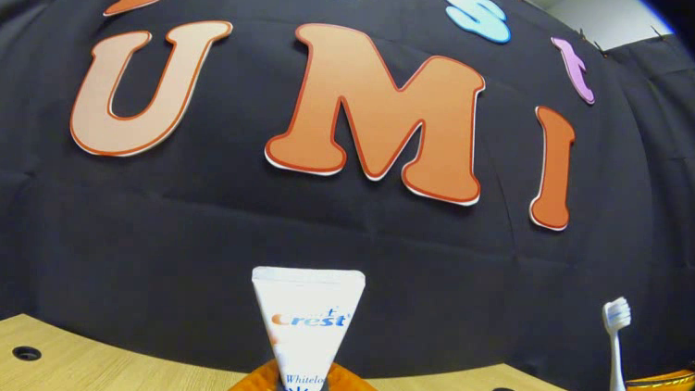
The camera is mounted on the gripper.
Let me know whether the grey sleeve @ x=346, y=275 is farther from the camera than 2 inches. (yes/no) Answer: The camera can't see the grey sleeve from here.
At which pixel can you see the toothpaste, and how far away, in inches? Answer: x=307, y=335, 4.0 inches
